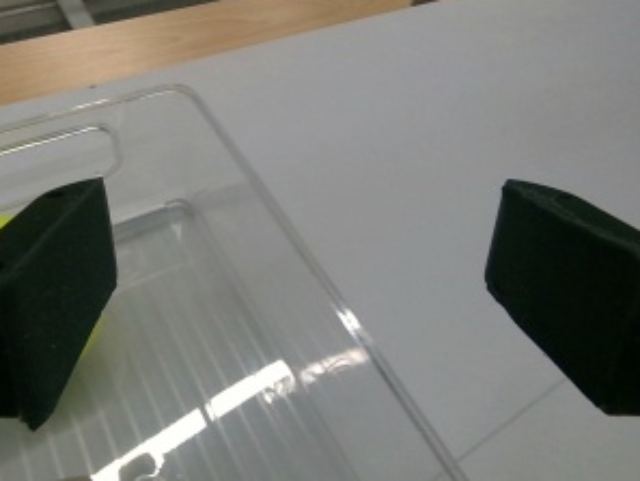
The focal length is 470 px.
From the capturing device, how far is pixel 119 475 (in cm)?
17.1

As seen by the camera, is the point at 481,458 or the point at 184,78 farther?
the point at 184,78

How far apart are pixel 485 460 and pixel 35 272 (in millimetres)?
202

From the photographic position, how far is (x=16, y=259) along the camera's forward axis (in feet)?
0.212

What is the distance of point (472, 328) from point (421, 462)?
0.246 ft

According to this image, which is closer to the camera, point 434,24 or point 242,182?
point 242,182

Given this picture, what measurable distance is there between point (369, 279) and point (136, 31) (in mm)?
297

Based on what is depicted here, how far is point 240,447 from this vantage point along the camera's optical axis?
18.7cm

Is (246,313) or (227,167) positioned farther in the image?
(227,167)

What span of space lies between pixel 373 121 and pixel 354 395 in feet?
0.631

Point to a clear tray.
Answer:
(246, 190)

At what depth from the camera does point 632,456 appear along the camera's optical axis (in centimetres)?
22.5

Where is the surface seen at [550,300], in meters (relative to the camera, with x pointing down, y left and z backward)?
(0.011, -0.041, -0.089)

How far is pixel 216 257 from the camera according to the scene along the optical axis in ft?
0.784

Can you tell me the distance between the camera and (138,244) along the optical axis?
0.233m

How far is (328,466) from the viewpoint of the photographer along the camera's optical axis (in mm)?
191

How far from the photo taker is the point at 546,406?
230mm

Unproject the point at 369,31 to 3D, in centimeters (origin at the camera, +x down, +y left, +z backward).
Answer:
(-17.5, -4.0, -39.8)
